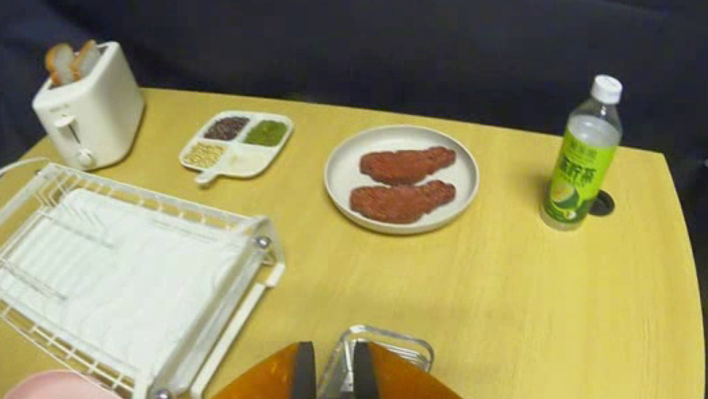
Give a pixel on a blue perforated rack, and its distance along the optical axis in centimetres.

Not in the image

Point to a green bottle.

(583, 157)

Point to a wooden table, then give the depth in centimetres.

(531, 319), 40.5 centimeters

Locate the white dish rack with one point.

(112, 277)

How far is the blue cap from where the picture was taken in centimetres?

Not in the image

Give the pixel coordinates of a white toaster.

(88, 107)

